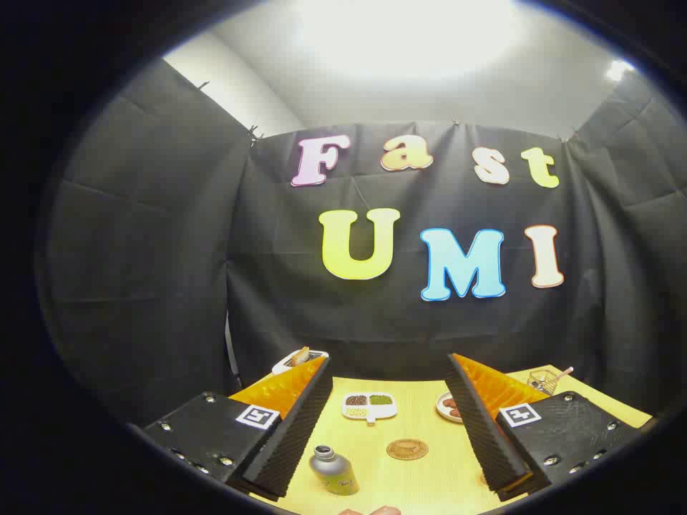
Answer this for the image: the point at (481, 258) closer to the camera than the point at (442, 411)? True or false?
False

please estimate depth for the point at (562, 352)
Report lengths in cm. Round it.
57

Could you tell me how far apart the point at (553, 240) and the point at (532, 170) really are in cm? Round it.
40

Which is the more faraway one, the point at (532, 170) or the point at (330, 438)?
point at (532, 170)

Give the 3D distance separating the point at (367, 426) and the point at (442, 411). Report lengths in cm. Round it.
19

